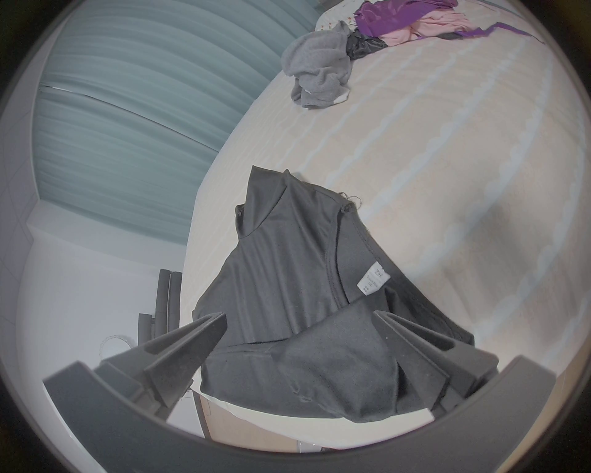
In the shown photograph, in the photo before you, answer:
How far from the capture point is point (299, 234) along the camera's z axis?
0.216m

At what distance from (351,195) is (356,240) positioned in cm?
5.7

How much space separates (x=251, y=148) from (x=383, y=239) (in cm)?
52.2

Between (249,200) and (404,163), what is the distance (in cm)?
27.3

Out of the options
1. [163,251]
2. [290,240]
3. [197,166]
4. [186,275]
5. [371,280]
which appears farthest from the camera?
[163,251]

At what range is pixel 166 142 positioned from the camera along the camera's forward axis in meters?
1.113

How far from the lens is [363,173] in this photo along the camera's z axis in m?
0.178

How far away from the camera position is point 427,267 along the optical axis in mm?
111

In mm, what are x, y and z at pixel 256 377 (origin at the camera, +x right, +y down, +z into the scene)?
(-62, 227, 202)

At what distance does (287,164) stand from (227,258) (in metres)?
0.247

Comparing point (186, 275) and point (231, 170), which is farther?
point (186, 275)

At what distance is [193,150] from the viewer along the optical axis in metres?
1.269

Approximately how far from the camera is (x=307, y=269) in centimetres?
19.1

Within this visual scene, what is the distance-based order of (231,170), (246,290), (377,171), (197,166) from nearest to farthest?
(377,171)
(246,290)
(231,170)
(197,166)

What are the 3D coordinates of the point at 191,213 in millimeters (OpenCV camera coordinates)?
(-1417, -319, 1938)

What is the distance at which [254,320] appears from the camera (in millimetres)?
242

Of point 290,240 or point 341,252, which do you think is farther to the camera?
point 290,240

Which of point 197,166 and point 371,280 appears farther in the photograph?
point 197,166

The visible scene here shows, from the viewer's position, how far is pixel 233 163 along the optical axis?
2.012 feet

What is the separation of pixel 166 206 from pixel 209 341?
234.8 centimetres

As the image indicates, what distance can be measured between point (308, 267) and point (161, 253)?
2884 millimetres

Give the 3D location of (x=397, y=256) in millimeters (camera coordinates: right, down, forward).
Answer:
(94, 18, 132)

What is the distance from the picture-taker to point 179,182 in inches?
59.30
